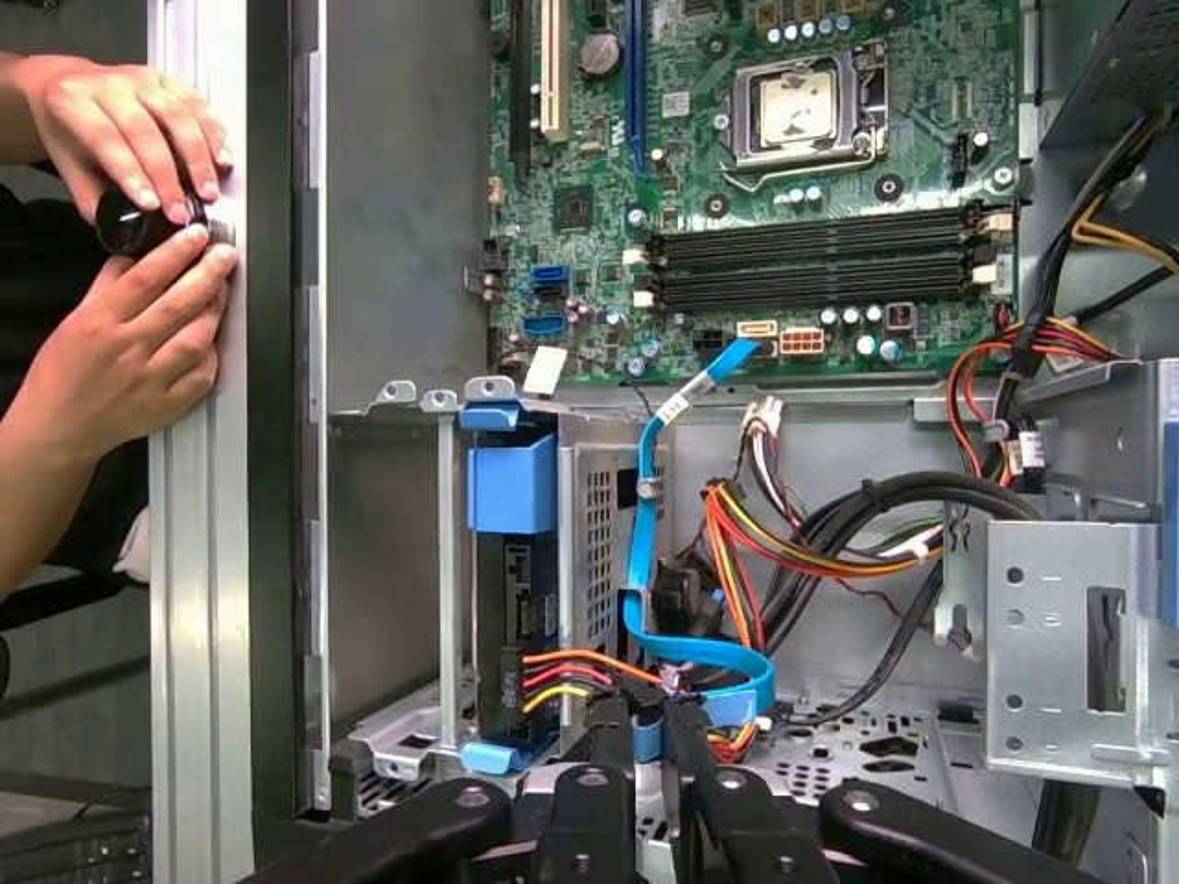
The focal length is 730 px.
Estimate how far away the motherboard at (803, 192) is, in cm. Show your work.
Real size ≈ 24.4 cm
Edges: (489, 192), (1014, 192)
Size in the image = 1014 − 489 = 525 px
Depth = focal length × real size / size in the image = 730 × 24.4 / 525 = 33.9 cm
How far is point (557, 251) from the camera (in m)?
0.372
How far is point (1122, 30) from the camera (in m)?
0.219
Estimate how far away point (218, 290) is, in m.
0.458
